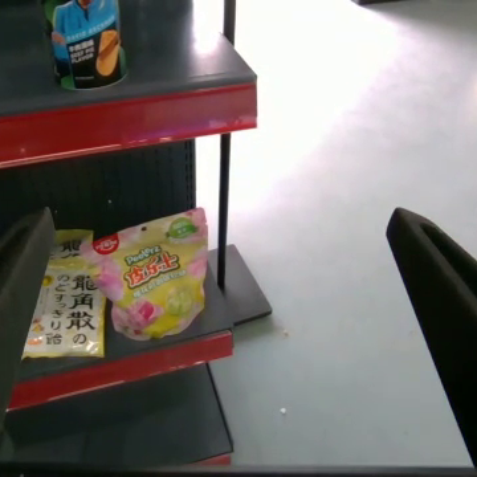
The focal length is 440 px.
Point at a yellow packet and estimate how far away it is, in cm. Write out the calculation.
Position in the image: (147, 260)
Endpoints: (105, 295), (206, 264)
Apparent span = √((206 - 105)² + (295 - 264)²) = 106 px
Actual span ≈ 15.8 cm
Distance = focal length × actual span / apparent span = 440 × 15.8 / 106 = 65.6 cm
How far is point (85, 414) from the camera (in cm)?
107.3
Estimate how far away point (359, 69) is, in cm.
278.7
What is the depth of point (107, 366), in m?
0.682
